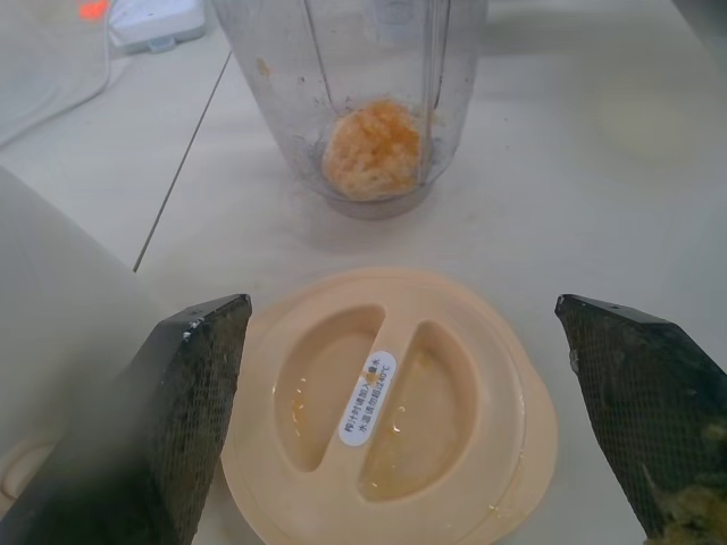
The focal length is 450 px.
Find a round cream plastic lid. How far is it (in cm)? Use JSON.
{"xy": [392, 420], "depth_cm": 17.2}
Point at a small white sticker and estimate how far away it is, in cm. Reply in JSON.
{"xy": [357, 425], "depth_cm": 16.2}
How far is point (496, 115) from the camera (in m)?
0.30
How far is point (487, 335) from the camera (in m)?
0.18
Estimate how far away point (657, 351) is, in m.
0.07
